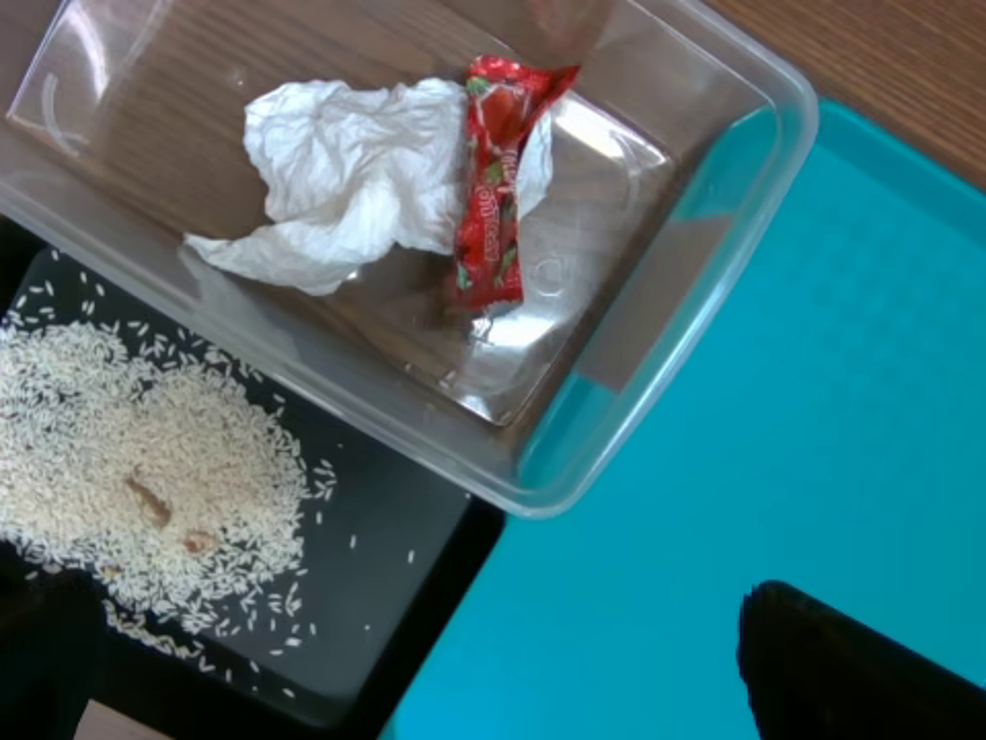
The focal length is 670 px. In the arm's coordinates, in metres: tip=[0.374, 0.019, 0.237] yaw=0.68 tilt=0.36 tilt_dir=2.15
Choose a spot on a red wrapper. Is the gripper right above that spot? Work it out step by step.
Red wrapper: pixel (512, 89)
Where the gripper would land: (407, 421)
Gap right in the picture ~ 0.047 m
Gap up in the picture ~ 0.139 m
Picture right, in the arm's axes = (cos(yaw), sin(yaw)) = (cos(0.68), sin(0.68)) = (0.778, 0.629)
Picture up, in the arm's axes = (-sin(yaw), cos(yaw)) = (-0.629, 0.778)
Move = gap right * picture right + gap up * picture up = 0.047 * (0.778, 0.629) + 0.139 * (-0.629, 0.778) = (-0.051, 0.138) m
New position = tip + move = (0.374, 0.019) + (-0.051, 0.138) = (0.323, 0.157) m
Length of the move = sqrt((-0.051)**2 + 0.138**2) = 0.147 m
Lined up (within 0.02 m)? 0.147 >= 0.02, so no
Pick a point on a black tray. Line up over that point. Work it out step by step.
Black tray: pixel (397, 506)
Where the gripper would land: (407, 421)
Gap right in the picture ~ -0.004 m
Gap up in the picture ~ -0.060 m
Picture right, in the arm's axes = (cos(yaw), sin(yaw)) = (cos(0.68), sin(0.68)) = (0.778, 0.629)
Picture up, in the arm's axes = (-sin(yaw), cos(yaw)) = (-0.629, 0.778)
Move = gap right * picture right + gap up * picture up = -0.004 * (0.778, 0.629) + (-0.060) * (-0.629, 0.778) = (0.035, -0.049) m
New position = tip + move = (0.374, 0.019) + (0.035, -0.049) = (0.409, -0.030) m
Length of the move = sqrt(0.035**2 + (-0.049)**2) = 0.060 m
Lined up to begin with (within 0.02 m)? 0.060 >= 0.02, so no
